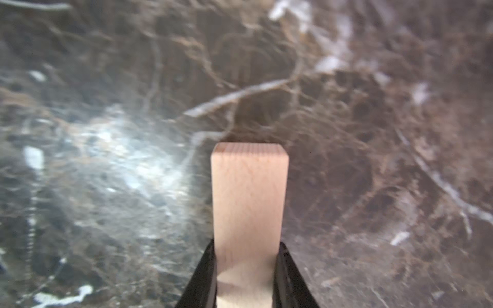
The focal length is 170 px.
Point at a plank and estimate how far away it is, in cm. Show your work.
Pixel: (249, 167)
Edge pixels: (213, 225), (281, 225)
Size in pixels = 281 − 213 = 68 px
Physical size ≈ 2.9 cm
Distance from the camera = focal length × physical size ÷ size in pixels = 170 × 2.9 ÷ 68 = 7.2 cm
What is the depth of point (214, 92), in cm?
7.0
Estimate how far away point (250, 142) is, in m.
0.078
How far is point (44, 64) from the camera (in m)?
0.063
